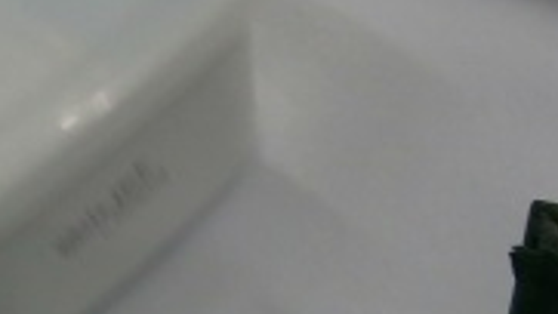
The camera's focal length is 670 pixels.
(1) Which sits closer to the camera, the spot at pixel <494, 50> or the spot at pixel <32, 173>, in this frame? Answer in a sentence.
Solution: Between the spot at pixel <32, 173> and the spot at pixel <494, 50>, the nearer to the camera turns out to be the spot at pixel <32, 173>.
(2) Which sits closer to the camera, the spot at pixel <377, 103> or the spot at pixel <411, 290>, in this frame? Answer in a sentence.
Solution: Between the spot at pixel <411, 290> and the spot at pixel <377, 103>, the nearer to the camera turns out to be the spot at pixel <411, 290>.
(3) Estimate, in the real 3D scene, the distance from the spot at pixel <451, 124> to the spot at pixel <494, 50>. Round it. Answer in a sentence.
Solution: Taking depth into account, the spot at pixel <451, 124> and the spot at pixel <494, 50> are 3 centimeters apart.
(4) So how far away from us is the spot at pixel <451, 124> in this picture? Round it. Answer in a sentence.
Solution: The distance from the camera to the spot at pixel <451, 124> comes out to 19 centimeters.
(5) Depth estimate for the spot at pixel <168, 201>, please. Round it. Answer in a sentence.
Solution: The depth of the spot at pixel <168, 201> is 18 centimeters.
(6) Report the depth value at the spot at pixel <442, 143>. Round it. Answer in a sentence.
Solution: The estimated depth of the spot at pixel <442, 143> from the camera is 18 centimeters.
(7) Estimate the real-world distance between the spot at pixel <168, 201> and the spot at pixel <411, 290>. Round it. Answer in a sentence.
Solution: The real-world distance between the spot at pixel <168, 201> and the spot at pixel <411, 290> is approximately 6 centimeters.
(8) Can you measure the spot at pixel <32, 173> to the spot at pixel <442, 143>? Round it. Answer in a sentence.
Solution: The distance from the spot at pixel <32, 173> to the spot at pixel <442, 143> is 11 centimeters.
